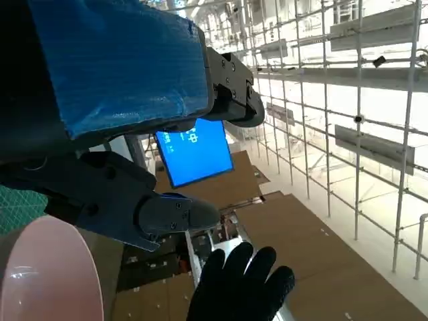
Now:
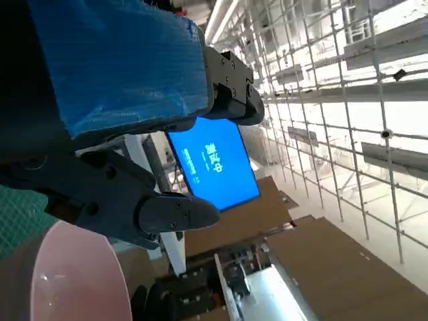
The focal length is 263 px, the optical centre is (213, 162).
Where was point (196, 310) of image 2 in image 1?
[163, 275]
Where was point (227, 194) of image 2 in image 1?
[201, 165]
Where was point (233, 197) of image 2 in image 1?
[206, 169]
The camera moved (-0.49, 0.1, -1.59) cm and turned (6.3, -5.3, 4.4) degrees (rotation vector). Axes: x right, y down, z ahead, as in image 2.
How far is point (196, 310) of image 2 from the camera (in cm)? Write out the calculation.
Same point in image 1: (163, 275)
Lens distortion: small
Corrected for the turn = (163, 275) rotated by (-6.3, 5.3, -4.4) degrees = (196, 312)
Parallax in y = 312 - 310 = 2 px, too small to triangulate
Depth ≈ 249.0 cm
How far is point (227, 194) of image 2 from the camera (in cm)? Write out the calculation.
Same point in image 1: (201, 165)
Lens distortion: small
Corrected for the turn = (201, 165) rotated by (-6.3, 5.3, -4.4) degrees = (227, 194)
Parallax in x = 227 - 227 = 0 px, too small to triangulate
Depth ≈ 133.1 cm
